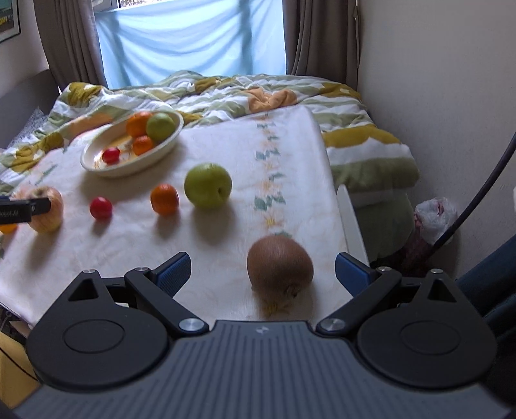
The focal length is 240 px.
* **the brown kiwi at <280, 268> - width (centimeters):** 5
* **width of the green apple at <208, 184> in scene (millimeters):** 53
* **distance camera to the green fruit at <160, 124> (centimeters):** 35
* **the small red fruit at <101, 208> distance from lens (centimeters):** 25
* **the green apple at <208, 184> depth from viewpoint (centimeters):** 24
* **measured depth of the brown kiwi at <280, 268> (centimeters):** 17
